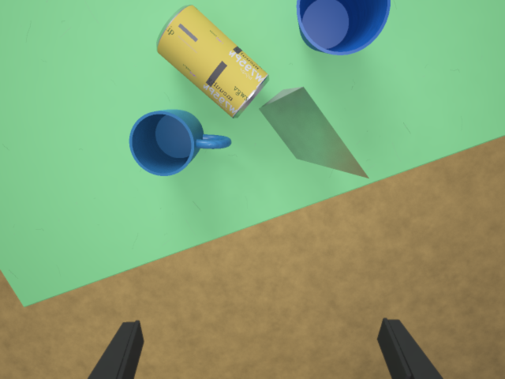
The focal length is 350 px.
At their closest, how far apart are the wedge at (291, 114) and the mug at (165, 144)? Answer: 0.054 m
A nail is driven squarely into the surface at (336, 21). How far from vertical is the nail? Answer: 0 degrees
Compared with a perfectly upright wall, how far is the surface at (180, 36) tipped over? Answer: 87 degrees
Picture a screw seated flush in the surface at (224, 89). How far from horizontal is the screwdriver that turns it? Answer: 67 degrees
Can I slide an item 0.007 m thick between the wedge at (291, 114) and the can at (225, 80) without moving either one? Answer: Yep
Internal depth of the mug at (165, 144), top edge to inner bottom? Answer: 0.083 m
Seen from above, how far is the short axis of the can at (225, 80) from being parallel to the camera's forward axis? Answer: 41 degrees
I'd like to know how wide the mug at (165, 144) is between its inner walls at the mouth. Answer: 0.065 m
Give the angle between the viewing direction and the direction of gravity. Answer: 15 degrees
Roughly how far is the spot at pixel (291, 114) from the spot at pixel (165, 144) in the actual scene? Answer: 0.205 m
